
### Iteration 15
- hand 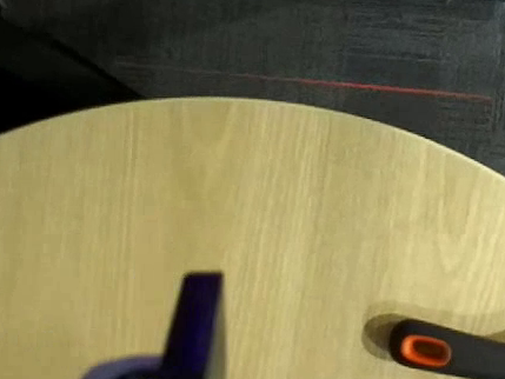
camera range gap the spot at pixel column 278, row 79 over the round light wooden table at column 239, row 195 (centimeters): 75

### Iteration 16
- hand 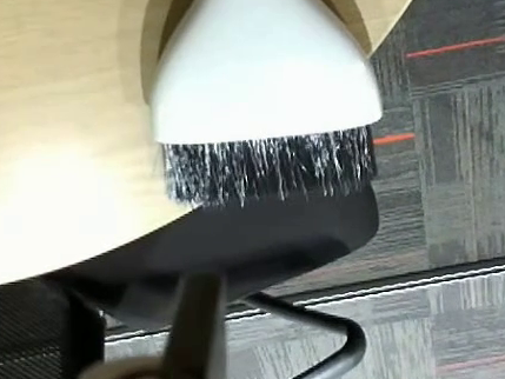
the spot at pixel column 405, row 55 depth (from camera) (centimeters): 149

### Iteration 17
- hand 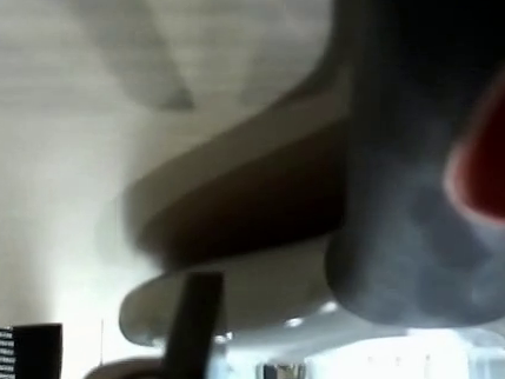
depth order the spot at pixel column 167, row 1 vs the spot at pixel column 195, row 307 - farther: spot at pixel column 195, row 307

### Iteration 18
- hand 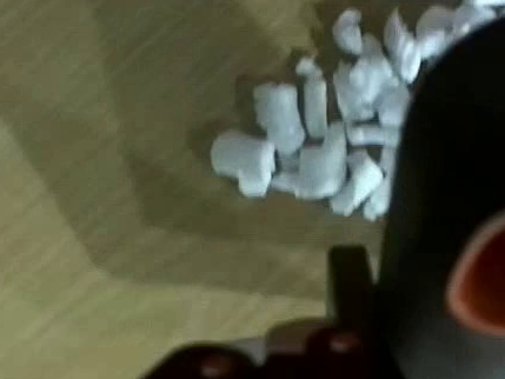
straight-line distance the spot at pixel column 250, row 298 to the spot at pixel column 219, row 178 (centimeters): 6
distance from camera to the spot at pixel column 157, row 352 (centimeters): 40

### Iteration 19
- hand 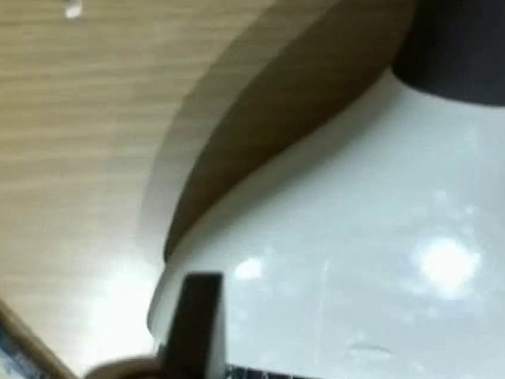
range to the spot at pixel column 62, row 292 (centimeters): 32
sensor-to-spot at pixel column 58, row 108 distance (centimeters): 26
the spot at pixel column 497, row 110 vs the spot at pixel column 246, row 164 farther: spot at pixel column 246, row 164
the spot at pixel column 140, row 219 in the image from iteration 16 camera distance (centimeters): 64
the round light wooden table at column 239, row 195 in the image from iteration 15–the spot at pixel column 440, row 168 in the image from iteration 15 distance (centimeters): 16
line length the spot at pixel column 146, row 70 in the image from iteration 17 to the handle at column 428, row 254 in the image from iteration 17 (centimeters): 5
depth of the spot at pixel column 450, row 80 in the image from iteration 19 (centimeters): 21
